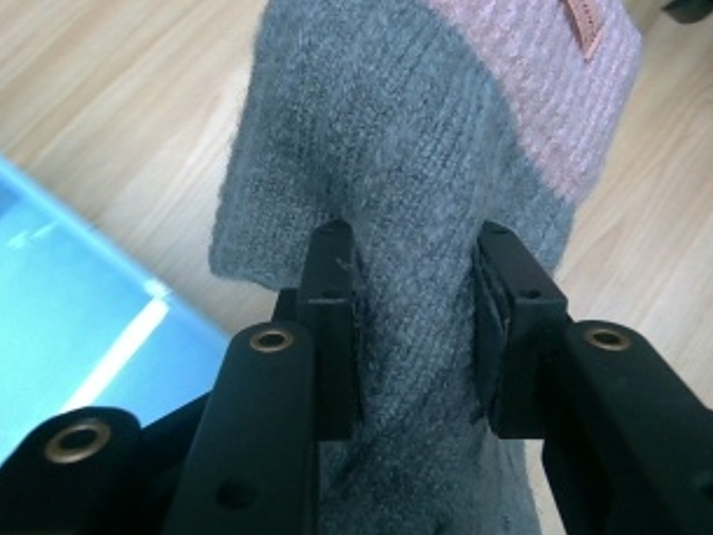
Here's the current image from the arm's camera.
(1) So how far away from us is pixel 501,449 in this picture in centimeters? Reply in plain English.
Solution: 10 cm or so.
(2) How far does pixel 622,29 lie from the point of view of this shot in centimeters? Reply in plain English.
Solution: Around 11 cm.
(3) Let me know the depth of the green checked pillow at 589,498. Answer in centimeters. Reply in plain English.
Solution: I don't see any green checked pillow in this image.
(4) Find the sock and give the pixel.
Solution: 426,167
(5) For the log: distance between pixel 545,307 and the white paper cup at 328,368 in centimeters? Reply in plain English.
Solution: There isn't a white paper cup in this view.
